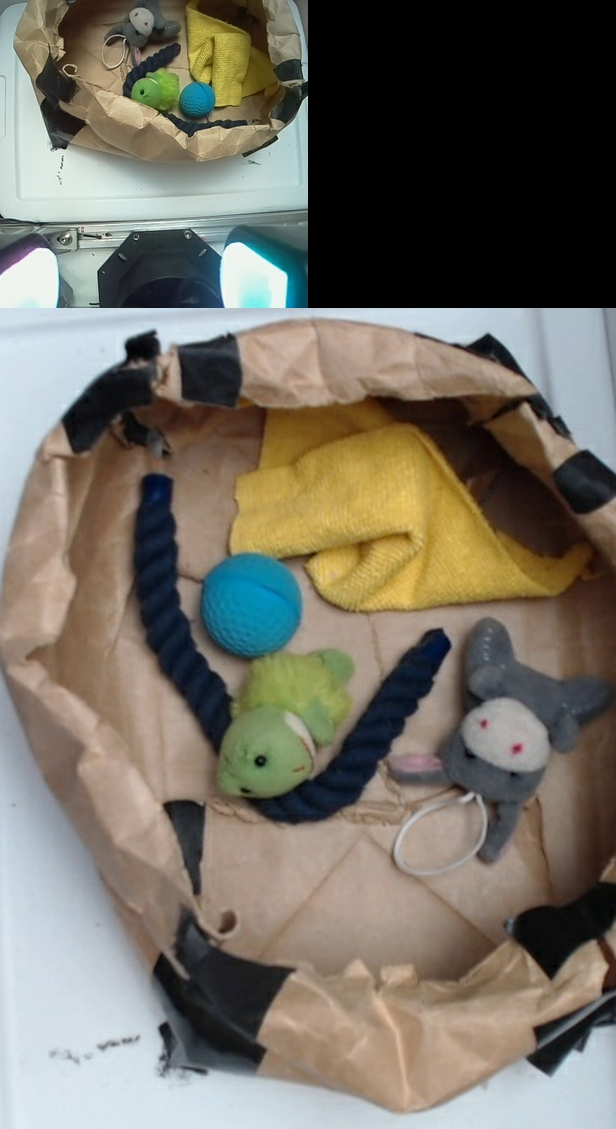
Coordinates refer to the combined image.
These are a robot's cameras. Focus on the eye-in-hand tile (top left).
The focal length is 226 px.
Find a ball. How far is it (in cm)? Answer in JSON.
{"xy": [197, 100], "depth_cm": 25.0}
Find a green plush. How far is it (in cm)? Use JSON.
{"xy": [155, 91], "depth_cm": 24.6}
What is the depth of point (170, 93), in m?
0.26
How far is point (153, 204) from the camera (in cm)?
28.6
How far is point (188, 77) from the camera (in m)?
0.29
